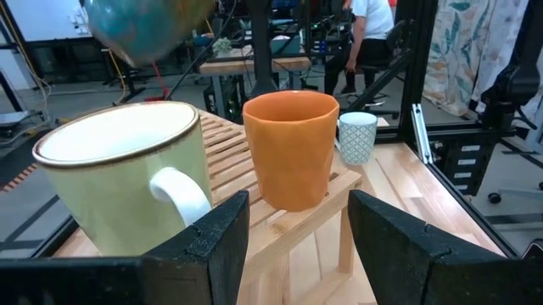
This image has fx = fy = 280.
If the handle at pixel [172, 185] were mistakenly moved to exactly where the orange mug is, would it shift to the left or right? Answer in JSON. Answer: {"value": "right"}
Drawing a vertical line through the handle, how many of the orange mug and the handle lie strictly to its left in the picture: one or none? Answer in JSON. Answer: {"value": "none"}
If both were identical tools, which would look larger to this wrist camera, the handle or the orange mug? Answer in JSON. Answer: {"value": "the handle"}
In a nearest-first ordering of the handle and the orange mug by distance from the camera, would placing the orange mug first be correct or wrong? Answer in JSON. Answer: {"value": "wrong"}
